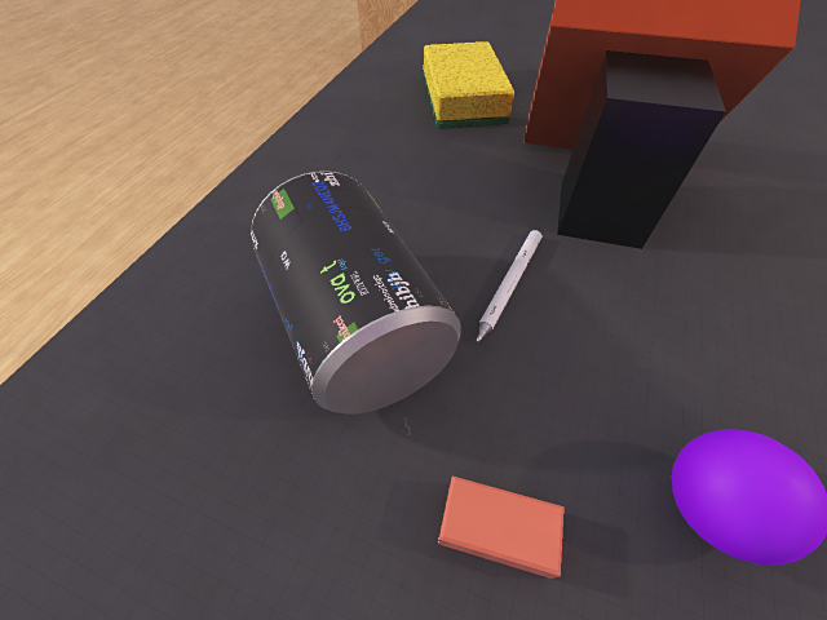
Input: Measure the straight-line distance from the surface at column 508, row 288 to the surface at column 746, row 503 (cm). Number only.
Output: 15
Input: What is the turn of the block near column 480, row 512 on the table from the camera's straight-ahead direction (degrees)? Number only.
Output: 74
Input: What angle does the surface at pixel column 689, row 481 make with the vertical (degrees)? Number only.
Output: 13
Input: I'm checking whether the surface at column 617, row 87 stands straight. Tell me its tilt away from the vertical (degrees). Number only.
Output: 90
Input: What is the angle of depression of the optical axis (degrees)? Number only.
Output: 54
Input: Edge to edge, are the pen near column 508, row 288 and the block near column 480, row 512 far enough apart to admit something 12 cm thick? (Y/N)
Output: N
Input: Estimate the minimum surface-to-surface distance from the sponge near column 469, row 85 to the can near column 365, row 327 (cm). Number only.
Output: 16
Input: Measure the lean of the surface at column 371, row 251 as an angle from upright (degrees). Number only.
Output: 74
